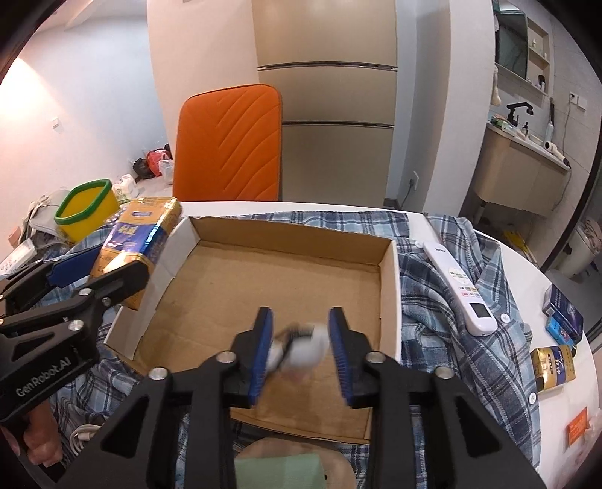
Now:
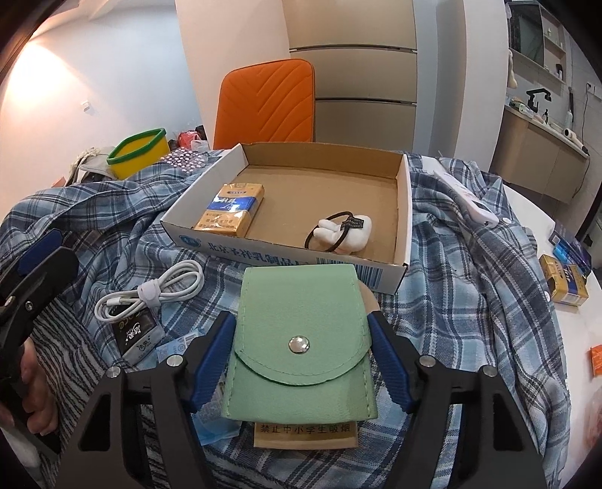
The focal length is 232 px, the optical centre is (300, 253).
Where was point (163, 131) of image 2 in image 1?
[109, 182]
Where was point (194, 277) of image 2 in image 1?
hidden
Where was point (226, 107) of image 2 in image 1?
[184, 139]
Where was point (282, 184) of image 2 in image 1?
[239, 277]
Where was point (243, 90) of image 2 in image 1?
[203, 120]
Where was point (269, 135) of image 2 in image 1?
[230, 175]
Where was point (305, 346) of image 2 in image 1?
out of view
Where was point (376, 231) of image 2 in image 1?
hidden
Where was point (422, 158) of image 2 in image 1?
[409, 220]
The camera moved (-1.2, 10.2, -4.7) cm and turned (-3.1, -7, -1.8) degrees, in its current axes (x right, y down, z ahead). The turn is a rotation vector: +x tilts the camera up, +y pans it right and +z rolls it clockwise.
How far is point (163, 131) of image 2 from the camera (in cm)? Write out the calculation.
In image 1: (109, 182)
Lens distortion: too large to triangulate
Depth: about 35.9 cm
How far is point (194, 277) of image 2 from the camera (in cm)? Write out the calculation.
In image 1: hidden, so can't triangulate
Depth: about 19.7 cm
